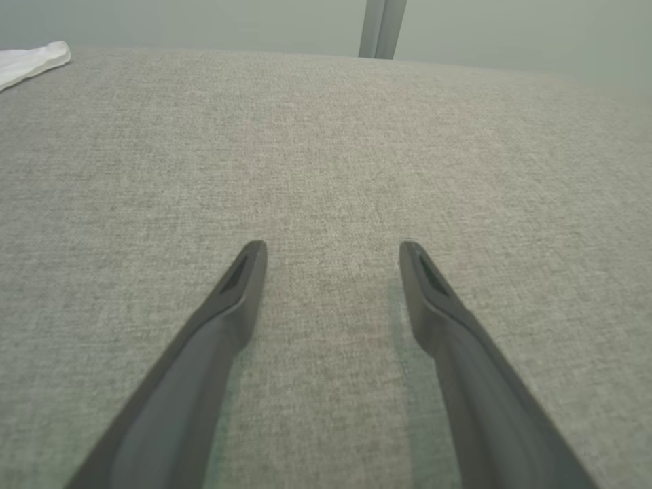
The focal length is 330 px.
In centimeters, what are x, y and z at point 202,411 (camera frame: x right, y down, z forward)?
(-2.4, 3.2, 6.4)

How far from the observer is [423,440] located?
8.4cm

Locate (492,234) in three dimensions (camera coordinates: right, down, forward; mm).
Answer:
(67, -4, 133)

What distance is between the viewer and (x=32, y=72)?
0.605 ft

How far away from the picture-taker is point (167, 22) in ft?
1.62

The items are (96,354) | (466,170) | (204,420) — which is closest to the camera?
(204,420)

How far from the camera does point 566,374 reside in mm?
100

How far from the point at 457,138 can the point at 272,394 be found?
161mm

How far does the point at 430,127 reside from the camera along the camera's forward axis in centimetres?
18.7

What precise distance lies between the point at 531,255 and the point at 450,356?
0.08 meters

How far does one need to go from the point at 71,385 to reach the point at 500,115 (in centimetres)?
25.0

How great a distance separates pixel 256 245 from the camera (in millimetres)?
100

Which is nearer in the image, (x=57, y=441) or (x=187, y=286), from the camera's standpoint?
(x=57, y=441)

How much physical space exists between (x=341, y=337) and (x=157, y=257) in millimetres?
65

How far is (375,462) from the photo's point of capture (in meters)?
0.08

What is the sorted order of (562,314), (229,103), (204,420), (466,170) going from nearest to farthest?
(204,420) → (562,314) → (466,170) → (229,103)

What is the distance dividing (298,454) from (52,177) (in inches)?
5.36

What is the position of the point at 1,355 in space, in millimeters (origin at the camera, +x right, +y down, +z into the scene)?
(-86, 29, 83)

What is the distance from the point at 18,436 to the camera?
0.07 m

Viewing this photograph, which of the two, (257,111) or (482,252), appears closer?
(482,252)

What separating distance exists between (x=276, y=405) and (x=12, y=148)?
0.518 feet

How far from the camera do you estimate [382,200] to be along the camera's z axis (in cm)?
13.9
